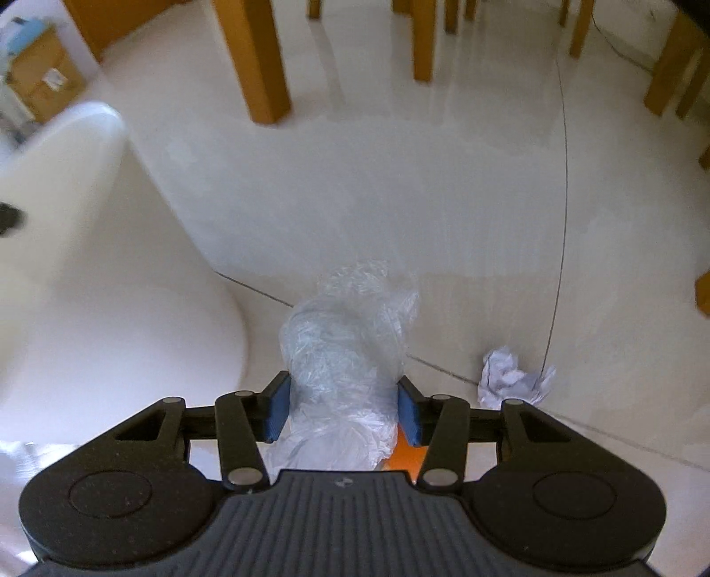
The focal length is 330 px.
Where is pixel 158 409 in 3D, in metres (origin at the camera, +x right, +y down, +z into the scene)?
(-0.058, 0.031, 0.079)

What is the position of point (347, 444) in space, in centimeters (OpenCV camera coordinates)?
(-0.4, 5.1, 11.3)

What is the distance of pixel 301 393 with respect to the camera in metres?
0.119

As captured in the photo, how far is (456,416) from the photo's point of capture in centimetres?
8.5

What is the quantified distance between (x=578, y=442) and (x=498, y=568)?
4.2cm

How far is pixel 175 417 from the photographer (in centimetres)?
7.6

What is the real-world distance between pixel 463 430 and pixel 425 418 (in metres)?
0.025

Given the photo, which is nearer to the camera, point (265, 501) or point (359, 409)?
point (265, 501)

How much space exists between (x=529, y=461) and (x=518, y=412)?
0.085ft

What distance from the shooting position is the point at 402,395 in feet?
0.382

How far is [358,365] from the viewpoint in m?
0.118

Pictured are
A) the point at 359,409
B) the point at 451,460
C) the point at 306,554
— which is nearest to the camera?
the point at 306,554

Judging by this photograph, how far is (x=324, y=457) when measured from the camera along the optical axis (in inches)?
4.35

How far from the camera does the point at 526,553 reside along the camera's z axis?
0.035 meters

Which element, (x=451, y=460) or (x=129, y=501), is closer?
(x=129, y=501)

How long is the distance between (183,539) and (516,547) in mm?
52

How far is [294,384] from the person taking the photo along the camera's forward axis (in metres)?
0.121

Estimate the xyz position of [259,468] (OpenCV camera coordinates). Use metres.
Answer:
(-0.021, 0.034, 0.060)

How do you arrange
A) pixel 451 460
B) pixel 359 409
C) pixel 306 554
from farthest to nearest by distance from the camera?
pixel 359 409 > pixel 451 460 > pixel 306 554

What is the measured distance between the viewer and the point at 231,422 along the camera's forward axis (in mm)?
78

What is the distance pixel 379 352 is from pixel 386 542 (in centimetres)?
8.3

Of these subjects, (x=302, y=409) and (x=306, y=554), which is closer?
(x=306, y=554)
